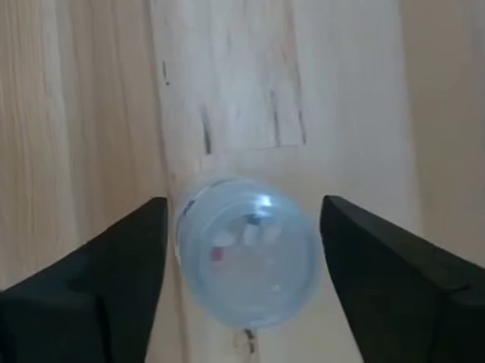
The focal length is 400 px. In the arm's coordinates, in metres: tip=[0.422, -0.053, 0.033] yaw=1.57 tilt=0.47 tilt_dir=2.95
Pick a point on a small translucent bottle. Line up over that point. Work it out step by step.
Small translucent bottle: pixel (249, 250)
Going straight down, the gripper lands at: (246, 213)
Gap right in the image ~ -0.004 m
Gap up in the image ~ -0.007 m
Image right, in the arm's axes = (cos(yaw), sin(yaw)) = (cos(1.57), sin(1.57)) = (0.001, 1.000)
Image up, in the arm's axes = (-sin(yaw), cos(yaw)) = (-1.000, 0.001)
Move = gap right * image right + gap up * image up = -0.004 * (0.001, 1.000) + (-0.007) * (-1.000, 0.001) = (0.007, -0.004) m
New position = tip + move = (0.422, -0.053) + (0.007, -0.004) = (0.429, -0.057) m
Length of the move = sqrt(0.007**2 + (-0.004)**2) = 0.008 m
Lined up before moving (within 0.02 m)? 0.008 < 0.02, so yes
